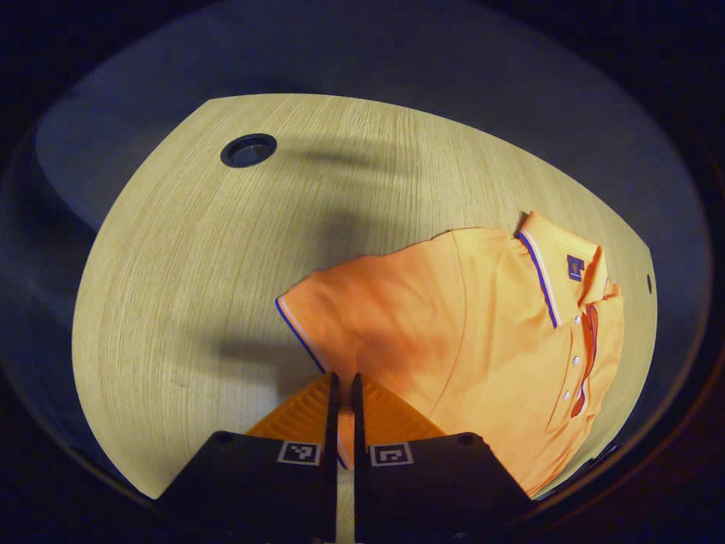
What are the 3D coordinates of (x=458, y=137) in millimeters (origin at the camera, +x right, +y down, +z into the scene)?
(118, -183, 231)

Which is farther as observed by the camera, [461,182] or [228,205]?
[461,182]

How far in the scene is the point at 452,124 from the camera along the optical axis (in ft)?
0.78

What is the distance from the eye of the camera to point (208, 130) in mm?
201

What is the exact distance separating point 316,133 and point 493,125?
0.783 ft

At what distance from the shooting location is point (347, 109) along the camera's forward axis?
0.737 ft

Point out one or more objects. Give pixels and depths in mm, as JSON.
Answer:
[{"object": "shirt", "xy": [467, 332], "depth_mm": 165}]

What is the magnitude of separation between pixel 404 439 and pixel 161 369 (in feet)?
0.63

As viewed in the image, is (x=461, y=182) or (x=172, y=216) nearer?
(x=172, y=216)

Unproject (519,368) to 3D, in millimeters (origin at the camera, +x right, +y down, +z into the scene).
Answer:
(130, 87, 152)

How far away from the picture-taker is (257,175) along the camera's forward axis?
0.611ft

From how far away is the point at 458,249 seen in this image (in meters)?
0.18

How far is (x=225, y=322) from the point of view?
0.495ft

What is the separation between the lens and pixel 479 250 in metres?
0.18

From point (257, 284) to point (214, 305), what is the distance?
0.04 meters

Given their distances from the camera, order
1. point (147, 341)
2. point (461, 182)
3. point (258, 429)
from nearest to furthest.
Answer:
point (258, 429), point (147, 341), point (461, 182)

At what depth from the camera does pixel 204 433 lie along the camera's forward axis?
0.396 ft

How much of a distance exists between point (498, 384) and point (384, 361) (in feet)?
0.32
